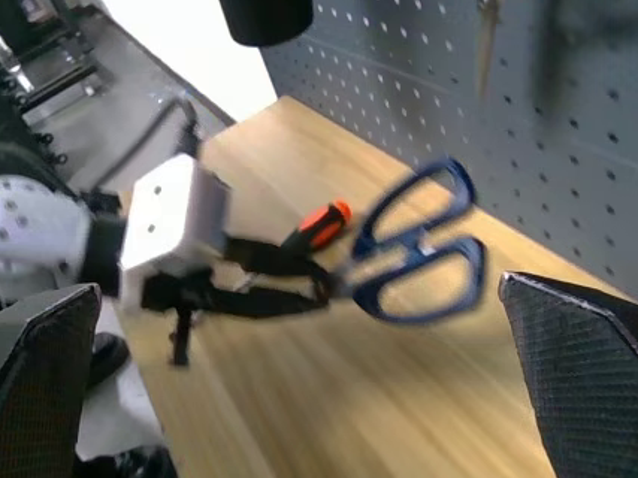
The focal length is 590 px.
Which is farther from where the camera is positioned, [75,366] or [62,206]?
[62,206]

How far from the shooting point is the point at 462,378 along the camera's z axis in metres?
0.350

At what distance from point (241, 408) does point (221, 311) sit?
0.083m

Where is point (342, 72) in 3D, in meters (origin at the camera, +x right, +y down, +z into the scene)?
(0.021, -0.156, 0.563)

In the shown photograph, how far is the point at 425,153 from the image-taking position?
49.5 centimetres

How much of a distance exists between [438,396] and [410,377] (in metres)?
0.022

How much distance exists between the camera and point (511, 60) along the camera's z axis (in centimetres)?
33.8

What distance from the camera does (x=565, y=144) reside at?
337 mm

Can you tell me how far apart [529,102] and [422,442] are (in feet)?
0.648

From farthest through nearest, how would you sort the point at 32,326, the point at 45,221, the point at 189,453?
1. the point at 189,453
2. the point at 45,221
3. the point at 32,326

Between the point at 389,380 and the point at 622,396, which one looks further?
the point at 389,380

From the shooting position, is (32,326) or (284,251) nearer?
(32,326)

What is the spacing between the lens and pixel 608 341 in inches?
3.06

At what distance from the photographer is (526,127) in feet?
1.180

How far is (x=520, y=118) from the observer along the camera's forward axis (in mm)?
360

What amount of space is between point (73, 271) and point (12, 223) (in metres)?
0.039

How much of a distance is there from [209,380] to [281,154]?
287 millimetres

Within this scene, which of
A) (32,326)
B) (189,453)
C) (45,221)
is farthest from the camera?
(189,453)

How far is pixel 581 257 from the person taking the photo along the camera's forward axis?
1.240 ft

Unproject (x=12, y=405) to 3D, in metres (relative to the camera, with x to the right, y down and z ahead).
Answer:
(-0.035, 0.019, 0.064)

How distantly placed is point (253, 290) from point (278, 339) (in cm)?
8.5

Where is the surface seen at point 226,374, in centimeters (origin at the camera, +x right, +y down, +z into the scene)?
(-6.5, 9.4, 40.4)

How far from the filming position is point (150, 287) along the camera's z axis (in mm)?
302
